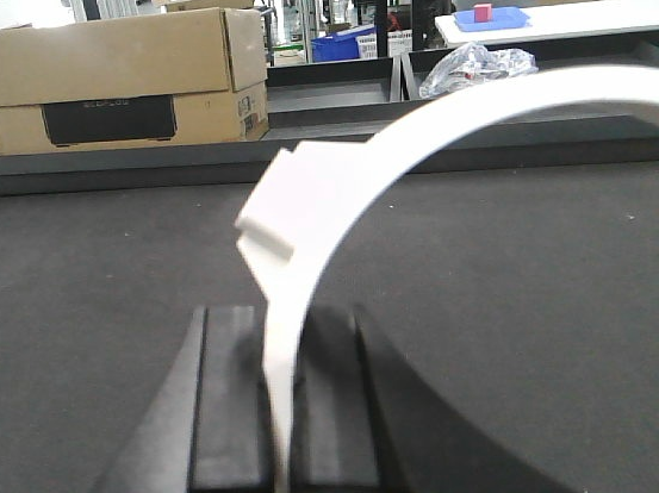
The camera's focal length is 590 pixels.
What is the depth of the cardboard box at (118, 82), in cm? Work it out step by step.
Actual span ≈ 21.9 cm
Edges: (114, 19), (123, 148)
Span in the image = √((123 − 114)² + (148 − 19)²) = 129 px
Distance = focal length × actual span / span in the image = 590 × 21.9 / 129 = 100.2 cm
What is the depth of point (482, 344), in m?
0.575
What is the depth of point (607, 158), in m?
0.885
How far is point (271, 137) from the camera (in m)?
1.179
